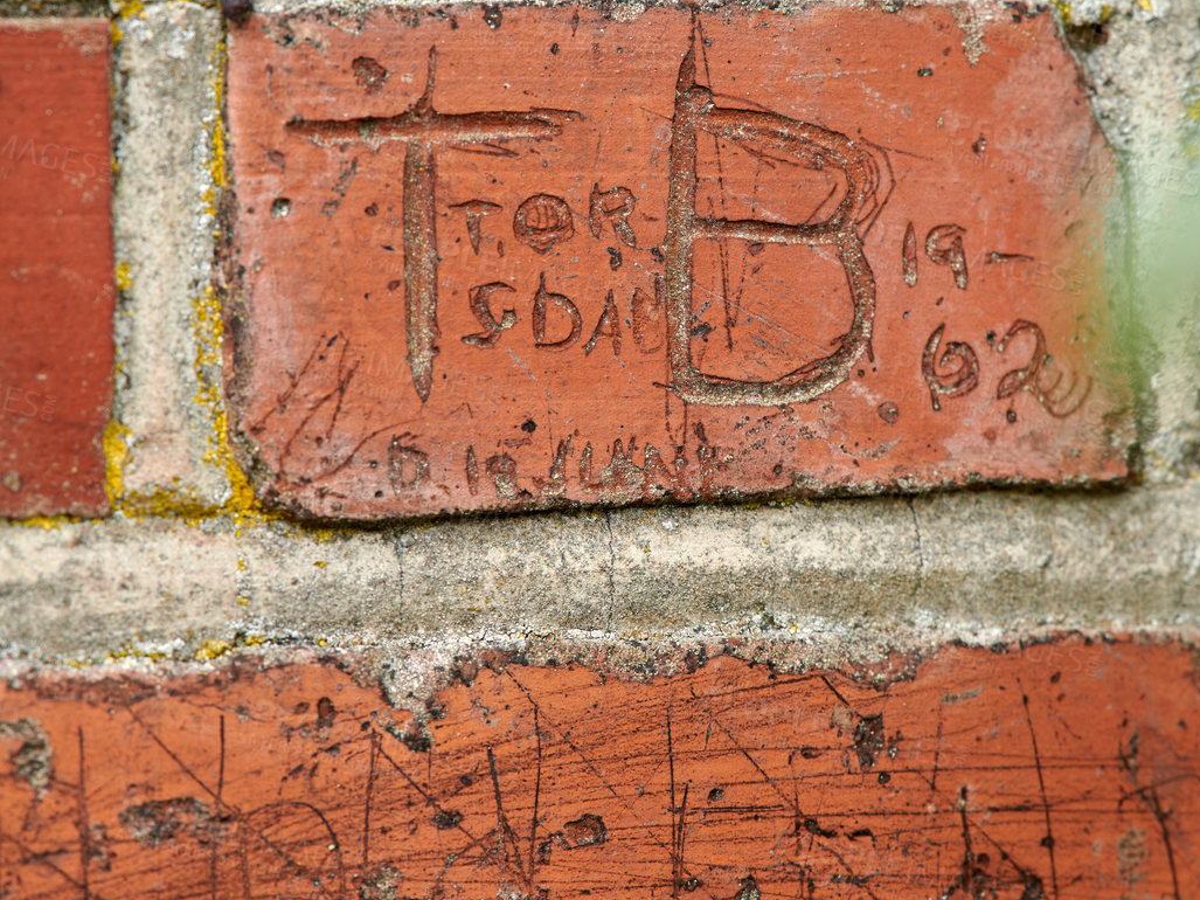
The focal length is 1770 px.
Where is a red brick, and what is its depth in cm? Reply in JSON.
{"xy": [612, 254], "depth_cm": 21.7}
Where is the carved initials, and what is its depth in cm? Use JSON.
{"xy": [764, 229], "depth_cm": 21.8}
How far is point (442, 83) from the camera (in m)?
0.217
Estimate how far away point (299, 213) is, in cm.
21.7
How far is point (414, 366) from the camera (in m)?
0.217
